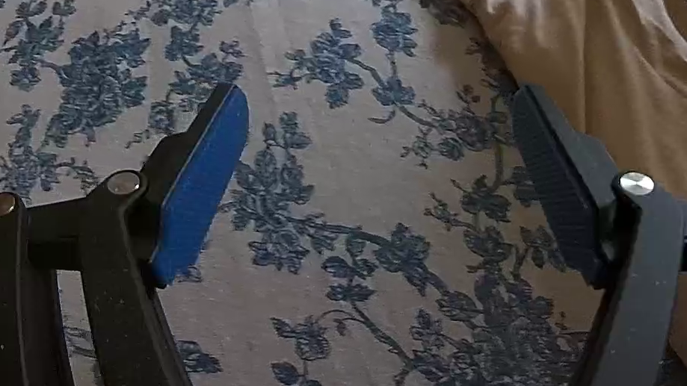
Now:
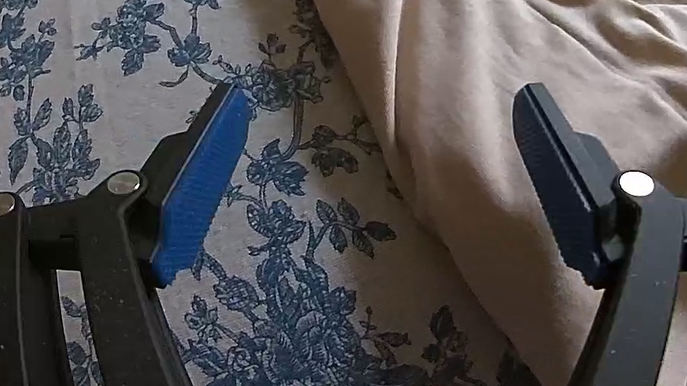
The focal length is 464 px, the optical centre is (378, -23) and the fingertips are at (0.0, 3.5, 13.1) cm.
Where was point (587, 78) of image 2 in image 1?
out of view
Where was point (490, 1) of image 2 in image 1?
[641, 76]
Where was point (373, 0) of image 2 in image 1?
[567, 68]
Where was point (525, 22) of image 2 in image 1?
[665, 95]
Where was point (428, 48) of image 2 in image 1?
[607, 111]
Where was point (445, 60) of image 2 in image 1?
[620, 122]
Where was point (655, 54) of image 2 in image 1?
out of view
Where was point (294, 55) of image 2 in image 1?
[488, 105]
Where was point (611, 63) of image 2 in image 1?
out of view
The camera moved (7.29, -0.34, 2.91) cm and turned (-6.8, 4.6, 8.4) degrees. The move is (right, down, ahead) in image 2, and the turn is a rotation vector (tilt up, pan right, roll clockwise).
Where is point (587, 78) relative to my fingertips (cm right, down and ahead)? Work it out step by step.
In image 1: out of view, so can't triangulate
Estimated depth: about 15.2 cm
Right of the camera: about 7.5 cm
Down from the camera: about 3.6 cm
Offset = (right, down, depth) - fingertips = (7.5, 3.6, 15.2) - (0.0, 3.5, 13.1) = (7.5, 0.1, 2.1) cm
Would closing now pinch that exact spot? no
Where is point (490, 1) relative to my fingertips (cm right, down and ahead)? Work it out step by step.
In image 1: (641, 76)
Lens distortion: too large to triangulate
Estimated depth: about 18.4 cm
Right of the camera = (x - centre x) * depth / focal length = (490 - 378) * 18.4 / 464 = 4.4 cm
Down from the camera = (y - centre y) * depth / focal length = (1 - (-23)) * 18.4 / 464 = 1.0 cm
Offset = (right, down, depth) - fingertips = (4.4, 1.0, 18.4) - (0.0, 3.5, 13.1) = (4.4, -2.5, 5.3) cm
Would closing now pinch that exact spot? no
